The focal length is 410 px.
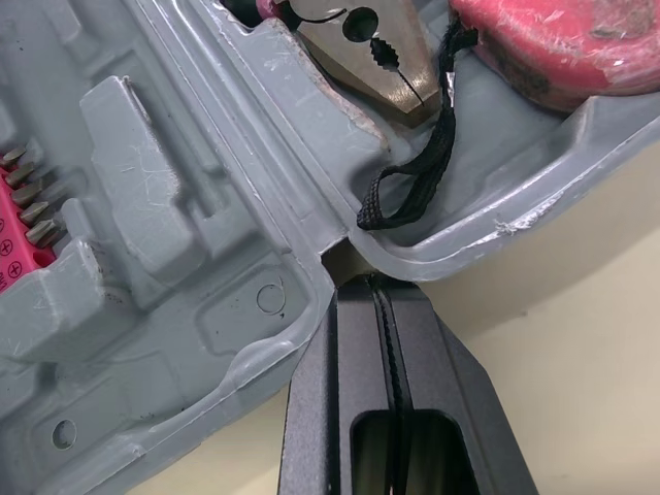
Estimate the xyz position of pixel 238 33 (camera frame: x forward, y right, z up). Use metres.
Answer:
(0.114, -0.025, 0.060)

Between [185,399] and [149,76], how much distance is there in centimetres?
9.4

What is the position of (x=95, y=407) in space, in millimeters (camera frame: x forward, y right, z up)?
(109, -63, -43)

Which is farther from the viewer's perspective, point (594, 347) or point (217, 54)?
point (217, 54)

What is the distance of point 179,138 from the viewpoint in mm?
115

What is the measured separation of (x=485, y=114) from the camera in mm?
98

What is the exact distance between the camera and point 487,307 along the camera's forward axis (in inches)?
3.85

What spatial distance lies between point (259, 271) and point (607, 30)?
0.305 ft

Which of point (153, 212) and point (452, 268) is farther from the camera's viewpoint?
point (153, 212)

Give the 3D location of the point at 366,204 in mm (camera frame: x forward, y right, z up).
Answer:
(90, 8, 9)

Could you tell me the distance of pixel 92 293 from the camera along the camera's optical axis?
106mm

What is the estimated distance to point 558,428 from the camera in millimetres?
89

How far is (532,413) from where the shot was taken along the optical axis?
0.297ft

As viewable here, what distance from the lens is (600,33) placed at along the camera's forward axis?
8.2cm

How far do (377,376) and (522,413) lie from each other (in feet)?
0.16

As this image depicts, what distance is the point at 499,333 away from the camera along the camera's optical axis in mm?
96

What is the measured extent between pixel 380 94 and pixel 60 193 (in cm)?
10.0

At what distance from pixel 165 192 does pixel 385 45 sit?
68 millimetres

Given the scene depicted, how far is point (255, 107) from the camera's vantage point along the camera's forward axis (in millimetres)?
106

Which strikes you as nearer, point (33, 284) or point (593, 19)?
point (593, 19)

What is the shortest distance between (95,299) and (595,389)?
0.12 meters
